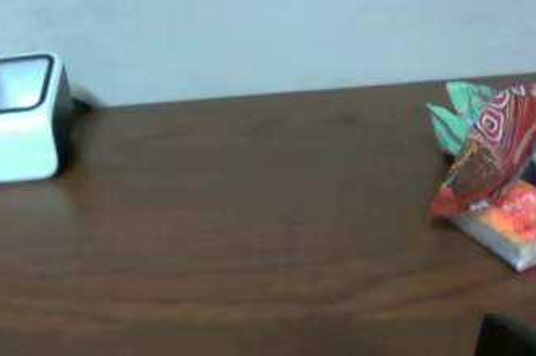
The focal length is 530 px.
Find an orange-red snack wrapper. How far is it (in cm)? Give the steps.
Pixel: (494, 156)
Edges: (467, 138), (524, 164)
Apparent size = √((524 − 467)² + (164 − 138)²) = 63 px
True size ≈ 4.5 cm
Distance from the camera = focal length × true size / apparent size = 530 × 4.5 / 63 = 37.9 cm
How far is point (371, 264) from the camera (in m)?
0.351
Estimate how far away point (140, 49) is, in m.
0.586
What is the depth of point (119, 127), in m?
0.580
